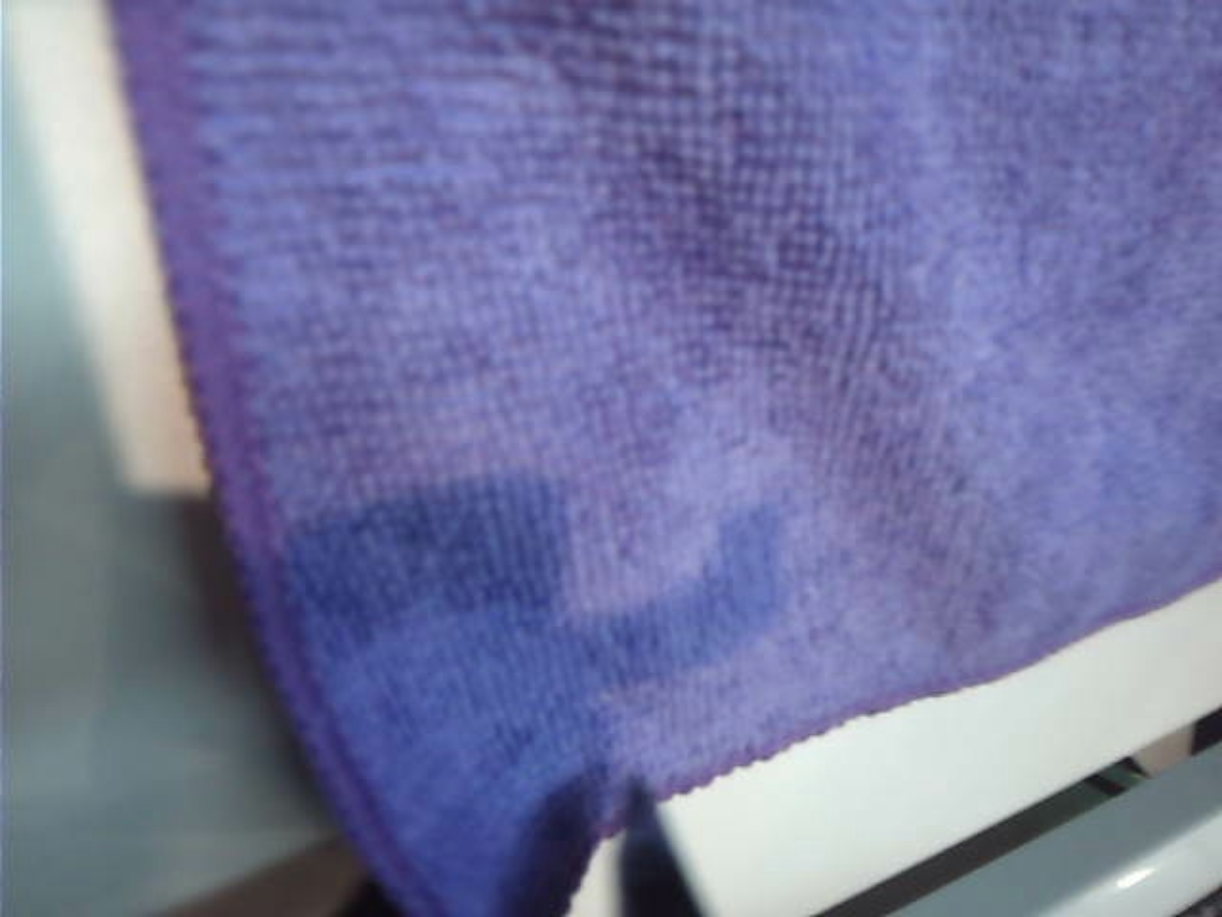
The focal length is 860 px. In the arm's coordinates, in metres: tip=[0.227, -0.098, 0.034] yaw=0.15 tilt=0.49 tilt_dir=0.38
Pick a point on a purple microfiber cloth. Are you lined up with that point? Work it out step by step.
Purple microfiber cloth: at (701, 383)
Going straight down, the gripper lands at: (520, 768)
Offset right in the picture ≈ 0.021 m
Offset up in the picture ≈ 0.044 m
Picture right, in the arm's axes = (cos(yaw), sin(yaw)) = (cos(0.15), sin(0.15)) = (0.989, 0.149)
Picture up, in the arm's axes = (-sin(yaw), cos(yaw)) = (-0.149, 0.989)
Move = offset right × picture right + offset up × picture up = 0.021 × (0.989, 0.149) + 0.044 × (-0.149, 0.989) = (0.014, 0.047) m
Goal = tip + move = (0.227, -0.098) + (0.014, 0.047) = (0.241, -0.051) m
Length of the move = √(0.014² + 0.047²) = 0.049 m
Lined up (within 0.02 m)? 0.049 ≥ 0.02, so no
